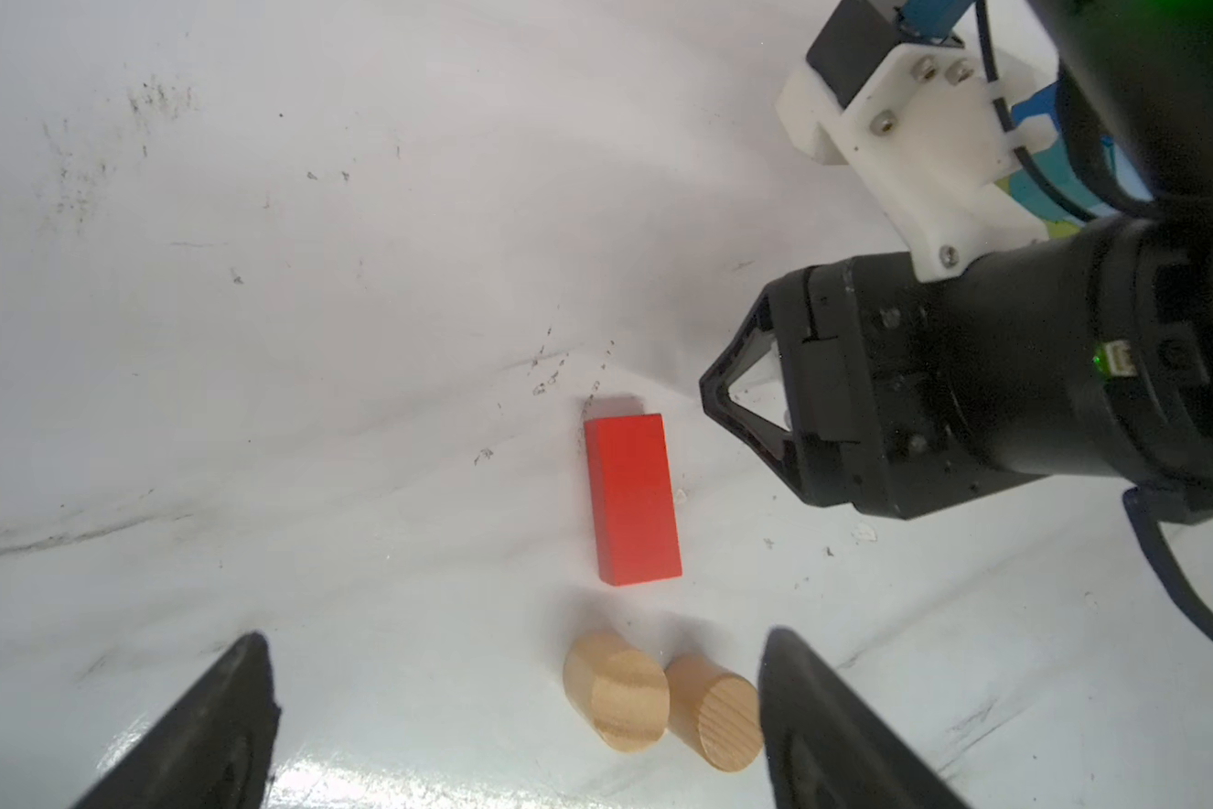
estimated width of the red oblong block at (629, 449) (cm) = 3.3
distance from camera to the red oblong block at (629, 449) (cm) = 24.8
